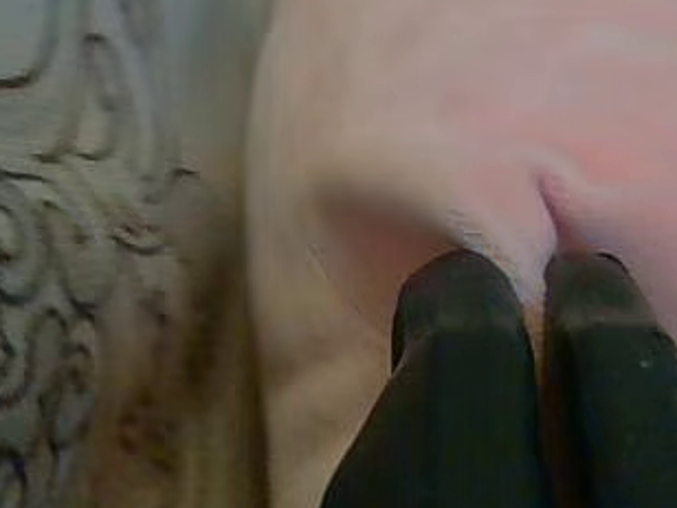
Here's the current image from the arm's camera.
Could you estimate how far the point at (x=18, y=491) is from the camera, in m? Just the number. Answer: 0.130
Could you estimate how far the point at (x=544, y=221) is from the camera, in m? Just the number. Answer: 0.099
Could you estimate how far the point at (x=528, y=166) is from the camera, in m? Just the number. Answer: 0.106
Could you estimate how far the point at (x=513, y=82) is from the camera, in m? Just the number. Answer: 0.124
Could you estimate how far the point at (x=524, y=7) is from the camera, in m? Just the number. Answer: 0.151
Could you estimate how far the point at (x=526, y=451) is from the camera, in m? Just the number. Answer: 0.065
